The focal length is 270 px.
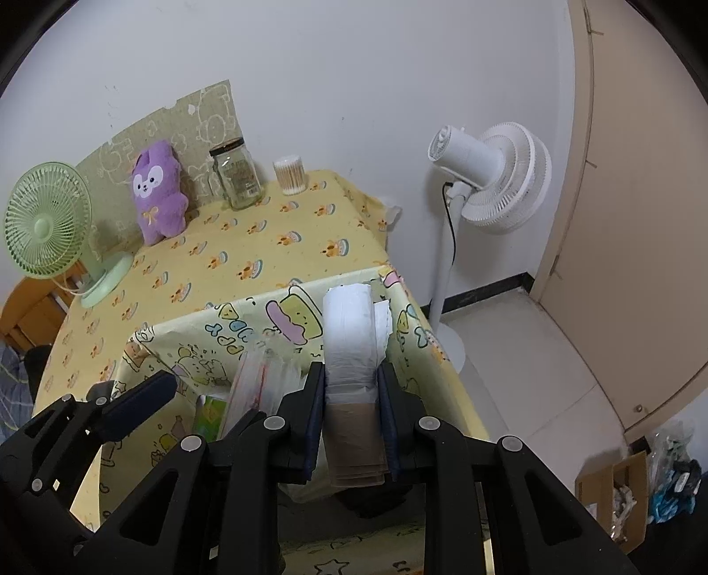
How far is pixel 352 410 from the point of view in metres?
0.103

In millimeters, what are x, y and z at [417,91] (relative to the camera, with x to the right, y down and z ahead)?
(158, -507, 494)

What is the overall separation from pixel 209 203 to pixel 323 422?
0.635 m

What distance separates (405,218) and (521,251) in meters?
0.617

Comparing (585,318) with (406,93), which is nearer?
(406,93)

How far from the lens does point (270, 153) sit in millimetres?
531

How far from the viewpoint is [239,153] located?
42.2cm

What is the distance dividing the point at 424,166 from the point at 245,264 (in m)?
0.545

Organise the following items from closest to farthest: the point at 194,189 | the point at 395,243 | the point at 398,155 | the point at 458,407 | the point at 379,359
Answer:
the point at 458,407 < the point at 379,359 < the point at 194,189 < the point at 398,155 < the point at 395,243

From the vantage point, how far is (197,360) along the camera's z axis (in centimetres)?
17.3

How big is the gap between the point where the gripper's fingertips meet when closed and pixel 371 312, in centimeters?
3.3

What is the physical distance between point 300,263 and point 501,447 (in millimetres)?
306

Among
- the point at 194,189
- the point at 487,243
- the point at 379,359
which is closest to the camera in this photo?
the point at 379,359

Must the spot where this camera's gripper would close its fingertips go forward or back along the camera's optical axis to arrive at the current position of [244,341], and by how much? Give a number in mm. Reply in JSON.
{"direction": "forward", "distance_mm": 40}

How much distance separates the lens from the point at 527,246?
97.4 cm

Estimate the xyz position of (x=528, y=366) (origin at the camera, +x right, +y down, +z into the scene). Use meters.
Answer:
(0.708, 0.255, 0.909)

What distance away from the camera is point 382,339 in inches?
5.16

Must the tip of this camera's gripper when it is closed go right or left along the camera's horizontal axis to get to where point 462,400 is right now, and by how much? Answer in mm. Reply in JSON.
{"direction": "right", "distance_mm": 46}

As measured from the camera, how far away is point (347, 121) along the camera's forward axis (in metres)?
0.524

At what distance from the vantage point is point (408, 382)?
0.133m

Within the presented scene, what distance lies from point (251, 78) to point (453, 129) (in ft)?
1.422

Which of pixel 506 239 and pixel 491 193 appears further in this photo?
pixel 506 239

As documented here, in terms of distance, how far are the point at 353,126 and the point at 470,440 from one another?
0.646m

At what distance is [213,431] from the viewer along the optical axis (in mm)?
138

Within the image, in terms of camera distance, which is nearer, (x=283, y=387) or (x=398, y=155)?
(x=283, y=387)

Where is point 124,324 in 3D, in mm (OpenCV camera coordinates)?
(-351, 34, 312)

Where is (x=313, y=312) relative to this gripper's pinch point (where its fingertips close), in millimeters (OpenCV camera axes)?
(-24, -31, 36)
